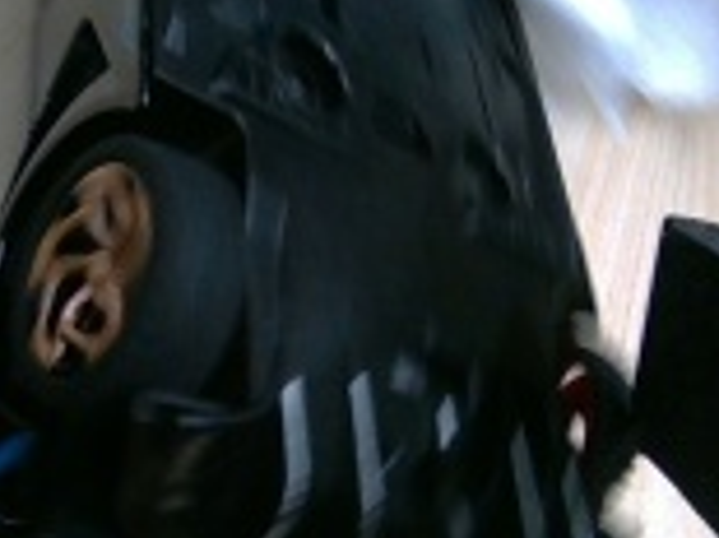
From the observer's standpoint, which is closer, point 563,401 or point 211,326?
point 211,326

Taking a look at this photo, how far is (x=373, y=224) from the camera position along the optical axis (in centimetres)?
8.1

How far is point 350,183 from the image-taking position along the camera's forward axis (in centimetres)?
8.0

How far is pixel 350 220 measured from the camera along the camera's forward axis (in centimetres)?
7.9

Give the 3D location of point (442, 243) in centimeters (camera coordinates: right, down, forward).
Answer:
(0.7, -0.2, 8.7)

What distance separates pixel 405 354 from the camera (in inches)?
3.09

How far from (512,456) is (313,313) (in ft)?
0.077

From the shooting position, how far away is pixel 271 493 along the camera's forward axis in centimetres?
6.7

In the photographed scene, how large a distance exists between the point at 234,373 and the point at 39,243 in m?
0.018

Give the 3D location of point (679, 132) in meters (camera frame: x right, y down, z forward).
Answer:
(0.059, -0.026, 0.200)

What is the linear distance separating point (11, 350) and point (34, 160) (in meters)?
0.016

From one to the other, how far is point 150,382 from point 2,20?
7.6cm

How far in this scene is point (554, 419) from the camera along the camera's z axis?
91mm

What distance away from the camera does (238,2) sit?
7.9 centimetres

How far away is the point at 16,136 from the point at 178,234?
2.41 inches

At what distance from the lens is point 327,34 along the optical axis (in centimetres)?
8.6

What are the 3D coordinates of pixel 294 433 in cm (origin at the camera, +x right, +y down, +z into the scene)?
(-0.5, 1.1, 6.7)

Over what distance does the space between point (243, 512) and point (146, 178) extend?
0.023 meters

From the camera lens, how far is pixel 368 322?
0.251 ft

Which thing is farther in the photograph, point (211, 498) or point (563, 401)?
point (563, 401)

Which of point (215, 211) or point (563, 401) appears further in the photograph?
point (563, 401)
